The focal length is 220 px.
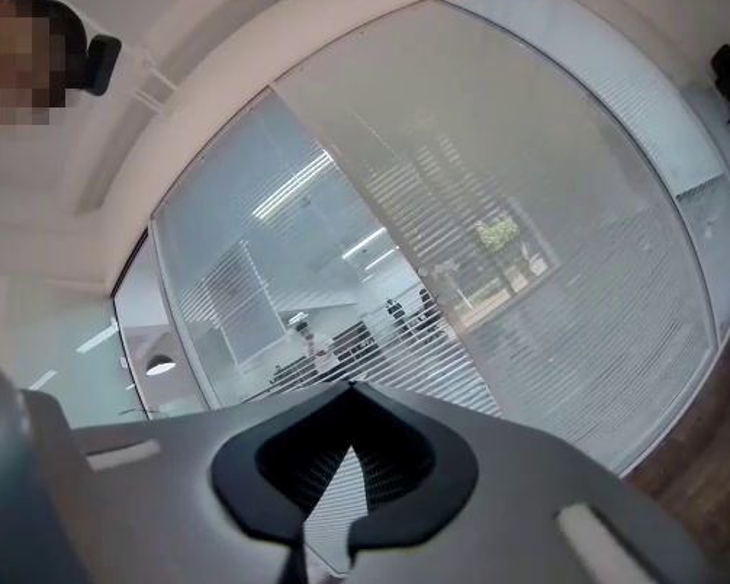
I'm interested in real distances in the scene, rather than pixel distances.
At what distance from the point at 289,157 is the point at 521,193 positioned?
653 mm

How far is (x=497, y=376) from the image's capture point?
45.6 cm

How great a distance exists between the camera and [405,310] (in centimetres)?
50.9

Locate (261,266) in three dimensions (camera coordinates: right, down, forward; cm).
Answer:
(-30.8, -7.5, 61.2)

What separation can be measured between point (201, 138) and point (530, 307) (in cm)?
128.7

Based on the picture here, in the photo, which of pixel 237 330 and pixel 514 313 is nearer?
pixel 514 313

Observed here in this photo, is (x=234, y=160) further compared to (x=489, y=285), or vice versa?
(x=234, y=160)

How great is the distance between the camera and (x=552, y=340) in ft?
1.383

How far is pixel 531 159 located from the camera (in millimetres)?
417

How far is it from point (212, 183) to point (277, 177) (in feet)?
1.048

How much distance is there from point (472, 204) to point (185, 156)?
3.703ft

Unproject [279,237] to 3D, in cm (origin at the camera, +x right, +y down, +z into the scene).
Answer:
(-24.9, -15.8, 59.8)

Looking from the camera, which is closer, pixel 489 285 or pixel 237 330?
pixel 489 285

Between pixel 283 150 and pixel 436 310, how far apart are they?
0.655 metres

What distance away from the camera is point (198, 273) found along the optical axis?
68.3cm

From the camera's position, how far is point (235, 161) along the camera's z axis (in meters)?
0.643

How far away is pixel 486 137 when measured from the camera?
1.453ft

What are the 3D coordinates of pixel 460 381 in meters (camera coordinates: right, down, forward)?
(0.226, 0.211, 0.478)

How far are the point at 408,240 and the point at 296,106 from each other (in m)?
0.605

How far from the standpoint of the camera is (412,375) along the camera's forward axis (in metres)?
0.505

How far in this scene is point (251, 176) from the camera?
0.624m
